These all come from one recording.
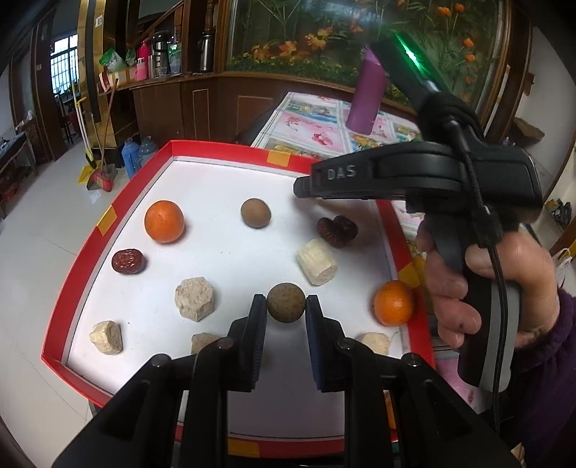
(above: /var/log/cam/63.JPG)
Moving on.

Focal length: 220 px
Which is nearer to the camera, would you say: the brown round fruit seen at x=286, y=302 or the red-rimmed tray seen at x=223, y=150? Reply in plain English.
The nearer one is the brown round fruit.
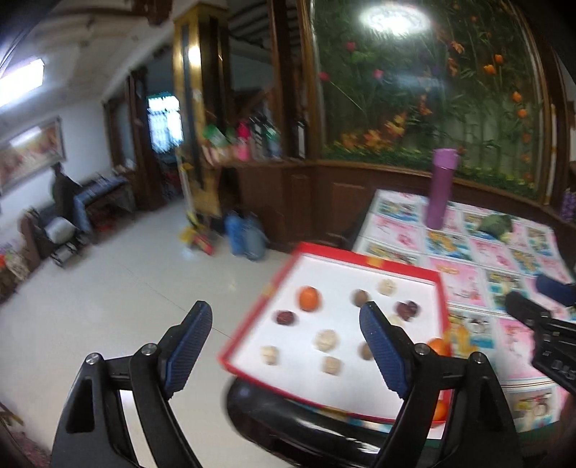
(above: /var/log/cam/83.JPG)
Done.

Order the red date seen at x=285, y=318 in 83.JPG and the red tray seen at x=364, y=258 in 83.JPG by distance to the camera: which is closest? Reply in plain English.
The nearer one is the red date.
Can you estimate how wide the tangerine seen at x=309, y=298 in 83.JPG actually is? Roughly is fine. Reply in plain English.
Approximately 3 cm.
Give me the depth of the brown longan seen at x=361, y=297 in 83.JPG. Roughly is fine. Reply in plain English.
About 29 cm from the camera.
